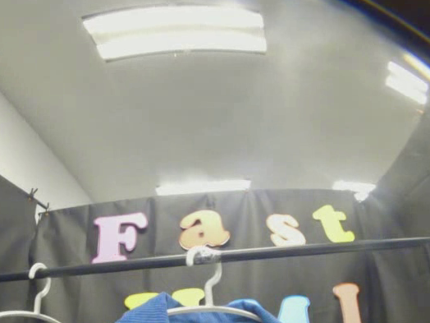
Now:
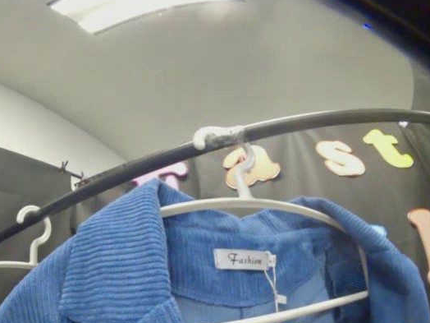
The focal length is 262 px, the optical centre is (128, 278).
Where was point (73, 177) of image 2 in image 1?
[38, 205]
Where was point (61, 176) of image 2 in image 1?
[28, 202]
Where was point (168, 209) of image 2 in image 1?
[168, 312]
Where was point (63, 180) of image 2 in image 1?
[29, 207]
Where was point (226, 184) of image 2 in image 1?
[179, 243]
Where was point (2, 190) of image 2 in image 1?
out of view
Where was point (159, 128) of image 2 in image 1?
[125, 168]
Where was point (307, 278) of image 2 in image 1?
out of view
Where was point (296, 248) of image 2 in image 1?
out of view
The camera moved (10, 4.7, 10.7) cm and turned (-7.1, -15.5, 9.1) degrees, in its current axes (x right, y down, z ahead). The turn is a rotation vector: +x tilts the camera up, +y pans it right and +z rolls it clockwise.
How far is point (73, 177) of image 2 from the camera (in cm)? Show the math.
In image 1: (38, 205)
Lens distortion: too large to triangulate
Depth by eye ≈ 152.8 cm
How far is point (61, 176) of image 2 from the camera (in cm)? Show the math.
In image 1: (28, 202)
Lens distortion: too large to triangulate
Depth by eye ≈ 143.5 cm
